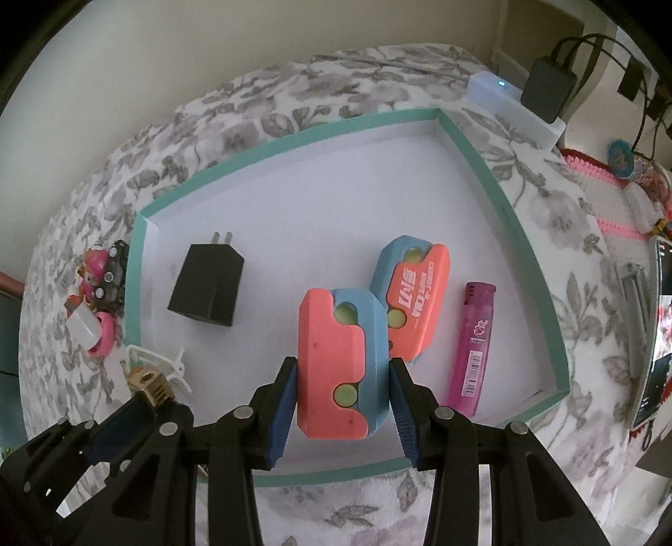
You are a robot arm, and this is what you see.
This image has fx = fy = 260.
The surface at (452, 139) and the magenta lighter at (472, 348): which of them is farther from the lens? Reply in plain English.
Comparing how far the surface at (452, 139) and the magenta lighter at (472, 348) are from the camera, the farther is the surface at (452, 139).

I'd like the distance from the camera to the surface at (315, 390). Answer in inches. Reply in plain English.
Along the camera's viewing axis, the surface at (315, 390) is 4.0 inches out.

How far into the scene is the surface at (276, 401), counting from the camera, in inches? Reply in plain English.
The estimated depth of the surface at (276, 401) from the camera is 3.3 inches.

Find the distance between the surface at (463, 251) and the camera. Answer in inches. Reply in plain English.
The camera's distance to the surface at (463, 251) comes out to 6.2 inches.

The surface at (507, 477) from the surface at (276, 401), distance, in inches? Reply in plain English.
Straight-line distance, the surface at (507, 477) to the surface at (276, 401): 3.1 inches.

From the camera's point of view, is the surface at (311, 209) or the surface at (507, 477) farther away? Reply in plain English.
Between the surface at (507, 477) and the surface at (311, 209), the greater distance from the camera belongs to the surface at (311, 209).

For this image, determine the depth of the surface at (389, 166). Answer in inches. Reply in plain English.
Along the camera's viewing axis, the surface at (389, 166) is 7.1 inches out.

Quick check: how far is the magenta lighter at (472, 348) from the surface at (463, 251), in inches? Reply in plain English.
The straight-line distance between the magenta lighter at (472, 348) and the surface at (463, 251) is 2.5 inches.

